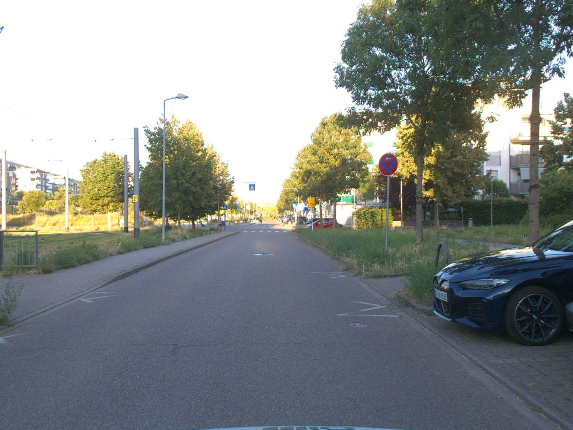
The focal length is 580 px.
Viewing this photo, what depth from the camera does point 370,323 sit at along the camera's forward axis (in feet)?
27.4

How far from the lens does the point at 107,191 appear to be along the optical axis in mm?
62069

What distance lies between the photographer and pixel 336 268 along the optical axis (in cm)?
1690

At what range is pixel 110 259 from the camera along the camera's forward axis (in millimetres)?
19176

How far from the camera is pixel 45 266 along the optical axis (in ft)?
46.9

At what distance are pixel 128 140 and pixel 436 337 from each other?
3098 cm

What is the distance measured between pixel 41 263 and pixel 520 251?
11.5 metres

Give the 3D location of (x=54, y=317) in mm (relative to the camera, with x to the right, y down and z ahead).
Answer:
(-3597, 1518, 8922)

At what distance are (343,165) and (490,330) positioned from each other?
34.9m

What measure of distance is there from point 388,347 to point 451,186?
38.3 metres

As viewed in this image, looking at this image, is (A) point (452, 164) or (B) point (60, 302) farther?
(A) point (452, 164)

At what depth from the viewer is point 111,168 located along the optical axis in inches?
2450

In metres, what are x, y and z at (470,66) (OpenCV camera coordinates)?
(3.72, -2.85, 11.72)

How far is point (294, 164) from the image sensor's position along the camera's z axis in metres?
54.9

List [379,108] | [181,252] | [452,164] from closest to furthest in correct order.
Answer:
[379,108] < [181,252] < [452,164]

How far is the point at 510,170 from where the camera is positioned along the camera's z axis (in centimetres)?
6382

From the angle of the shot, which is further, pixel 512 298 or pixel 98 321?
pixel 98 321

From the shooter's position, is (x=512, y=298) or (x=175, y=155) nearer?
(x=512, y=298)

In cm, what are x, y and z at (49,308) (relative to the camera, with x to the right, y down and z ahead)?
(-405, 152, 982)

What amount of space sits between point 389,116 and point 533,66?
9072 mm

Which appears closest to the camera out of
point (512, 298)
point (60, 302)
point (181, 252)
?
point (512, 298)

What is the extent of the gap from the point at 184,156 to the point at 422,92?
29666mm

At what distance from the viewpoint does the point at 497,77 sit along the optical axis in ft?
31.7
